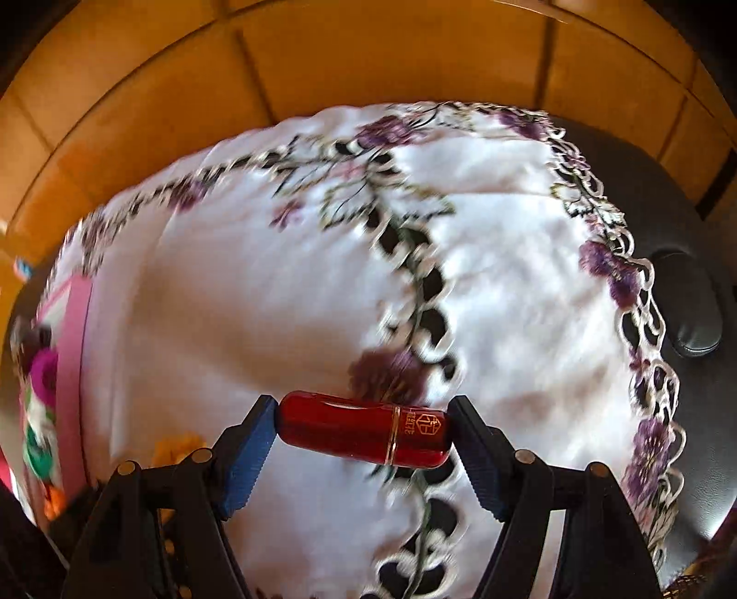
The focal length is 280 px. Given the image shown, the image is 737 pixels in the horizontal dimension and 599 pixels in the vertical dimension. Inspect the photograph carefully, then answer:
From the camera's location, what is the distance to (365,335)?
0.154 meters

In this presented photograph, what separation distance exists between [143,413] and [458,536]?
214 mm

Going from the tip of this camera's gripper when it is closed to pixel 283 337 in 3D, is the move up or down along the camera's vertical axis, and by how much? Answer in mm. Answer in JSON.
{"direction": "up", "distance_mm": 28}

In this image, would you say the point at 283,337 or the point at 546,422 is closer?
the point at 546,422

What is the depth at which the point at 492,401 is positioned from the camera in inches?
5.09

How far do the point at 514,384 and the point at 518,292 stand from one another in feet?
0.184

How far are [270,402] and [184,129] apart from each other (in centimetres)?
41.1

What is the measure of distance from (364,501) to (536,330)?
13.1 centimetres

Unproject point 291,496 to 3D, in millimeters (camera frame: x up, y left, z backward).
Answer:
(-90, 37, -124)

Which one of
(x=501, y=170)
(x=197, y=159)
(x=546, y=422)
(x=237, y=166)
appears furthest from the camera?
(x=197, y=159)

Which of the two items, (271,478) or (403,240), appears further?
(403,240)

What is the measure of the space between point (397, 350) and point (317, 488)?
0.274 ft

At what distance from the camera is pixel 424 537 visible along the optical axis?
0.107m

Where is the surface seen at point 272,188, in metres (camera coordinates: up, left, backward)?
(0.112, 0.075, -0.211)

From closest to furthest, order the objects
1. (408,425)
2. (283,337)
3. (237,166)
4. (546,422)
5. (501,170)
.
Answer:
(408,425), (546,422), (283,337), (501,170), (237,166)

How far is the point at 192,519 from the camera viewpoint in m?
0.047

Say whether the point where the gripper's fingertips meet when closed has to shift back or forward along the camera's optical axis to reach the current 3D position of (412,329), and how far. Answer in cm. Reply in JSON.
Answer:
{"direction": "forward", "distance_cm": 2.2}

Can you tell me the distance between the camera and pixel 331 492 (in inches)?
4.84

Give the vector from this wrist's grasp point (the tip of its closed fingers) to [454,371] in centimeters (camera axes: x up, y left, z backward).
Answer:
(1.1, -4.7, -1.0)

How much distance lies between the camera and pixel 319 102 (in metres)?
0.283

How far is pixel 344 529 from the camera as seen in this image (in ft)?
0.374

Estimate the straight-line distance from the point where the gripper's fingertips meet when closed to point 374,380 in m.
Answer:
0.017

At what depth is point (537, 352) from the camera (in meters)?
0.135

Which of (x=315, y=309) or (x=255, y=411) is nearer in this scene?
(x=255, y=411)

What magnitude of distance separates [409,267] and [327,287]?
5.0 centimetres

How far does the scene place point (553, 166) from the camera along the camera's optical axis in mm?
186

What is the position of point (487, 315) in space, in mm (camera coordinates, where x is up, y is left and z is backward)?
(4, -70, -148)
